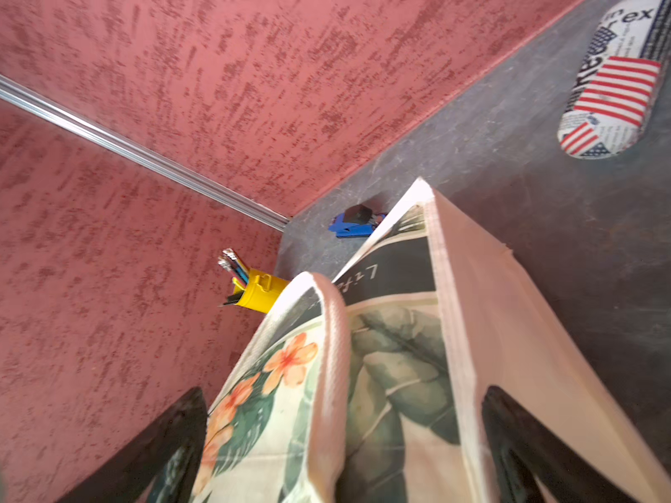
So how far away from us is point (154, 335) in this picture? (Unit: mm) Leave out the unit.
691

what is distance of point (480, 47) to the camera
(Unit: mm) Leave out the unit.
427

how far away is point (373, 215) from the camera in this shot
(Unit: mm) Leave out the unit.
509

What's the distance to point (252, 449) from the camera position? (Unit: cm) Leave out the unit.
15.0

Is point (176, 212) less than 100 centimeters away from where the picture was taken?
yes

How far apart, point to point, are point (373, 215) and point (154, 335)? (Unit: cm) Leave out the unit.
59.1

